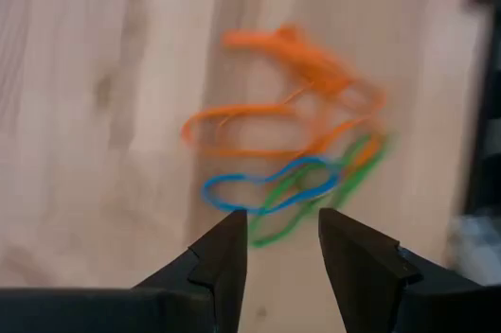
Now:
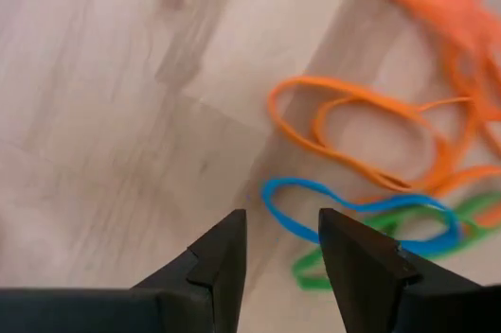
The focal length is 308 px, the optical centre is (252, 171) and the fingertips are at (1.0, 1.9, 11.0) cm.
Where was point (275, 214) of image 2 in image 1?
[216, 204]
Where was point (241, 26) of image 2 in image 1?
[151, 96]
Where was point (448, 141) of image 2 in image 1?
[314, 114]
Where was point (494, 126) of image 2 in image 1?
[342, 92]
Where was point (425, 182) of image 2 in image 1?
[308, 146]
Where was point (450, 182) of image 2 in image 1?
[327, 139]
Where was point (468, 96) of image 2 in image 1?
[314, 82]
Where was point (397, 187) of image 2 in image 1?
[291, 157]
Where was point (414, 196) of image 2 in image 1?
[303, 158]
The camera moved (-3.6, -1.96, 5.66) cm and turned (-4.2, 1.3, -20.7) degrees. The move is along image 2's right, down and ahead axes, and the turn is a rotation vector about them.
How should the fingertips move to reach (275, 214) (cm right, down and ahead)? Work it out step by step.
Match in image 1: (216, 204)
Lens distortion: small
With the camera's turn undone = (216, 204) rotated by (4.2, -1.3, 20.7) degrees = (204, 166)
Disparity in x = 204 - 275 = -71 px
Pixels from centre = 204 - 252 = -48 px
Depth = (focal length * move right - pixels from centre * move ahead) / disparity = (308 * (-3.6) - (-48) * 5.66) / (-71) = (-1108.8 - (-271.68)) / (-71) = -837.12 / (-71) = 11.8 cm
Right of the camera = (x - centre x) * depth / focal length = (275 - 252) * 11.8 / 308 = 0.9 cm
Down from the camera = (y - centre y) * depth / focal length = (214 - 171) * 11.8 / 308 = 1.6 cm
Offset = (right, down, depth) - fingertips = (0.9, 1.6, 11.8) - (1.0, 1.9, 11.0) = (-0.1, -0.3, 0.8) cm
If I closed now, would that point be between the fingertips? maybe
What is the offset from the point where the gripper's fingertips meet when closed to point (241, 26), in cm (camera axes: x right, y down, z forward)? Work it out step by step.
Match in image 1: (151, 96)
Lens distortion: small
With the camera's turn undone = (151, 96) rotated by (4.2, -1.3, 20.7) degrees = (179, 38)
Disparity in x = 179 - 241 = -62 px
Pixels from centre = 179 - 252 = -73 px
Depth = (focal length * move right - pixels from centre * move ahead) / disparity = (308 * (-3.6) - (-73) * 5.66) / (-62) = (-1108.8 - (-413.18)) / (-62) = -695.62 / (-62) = 11.2 cm
Right of the camera = (x - centre x) * depth / focal length = (241 - 252) * 11.2 / 308 = -0.4 cm
Down from the camera = (y - centre y) * depth / focal length = (26 - 171) * 11.2 / 308 = -5.3 cm
Offset = (right, down, depth) - fingertips = (-0.4, -5.3, 11.2) - (1.0, 1.9, 11.0) = (-1.4, -7.2, 0.2) cm
If I closed now, would that point be between the fingertips? no
